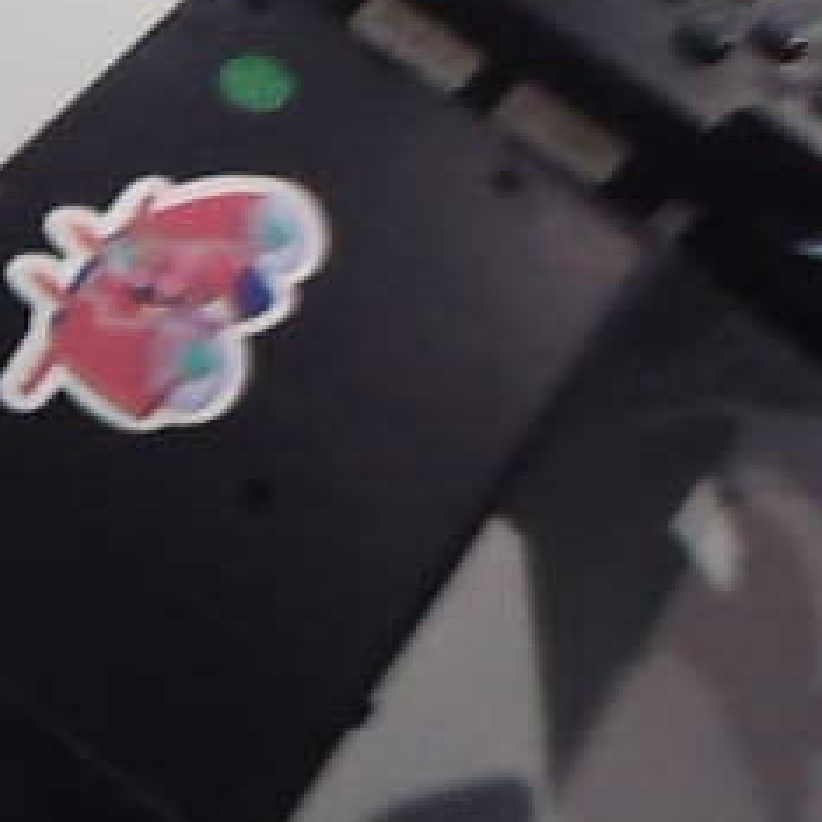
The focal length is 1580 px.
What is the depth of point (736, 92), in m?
0.233
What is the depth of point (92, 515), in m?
0.186
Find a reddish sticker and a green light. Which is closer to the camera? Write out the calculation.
Reddish sticker: pixel (152, 299), depth ≈ 20.3 cm
Green light: pixel (253, 82), depth ≈ 22.5 cm
Depths: 20.3 < 22.5
Closer to the camera: reddish sticker
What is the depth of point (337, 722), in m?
0.183
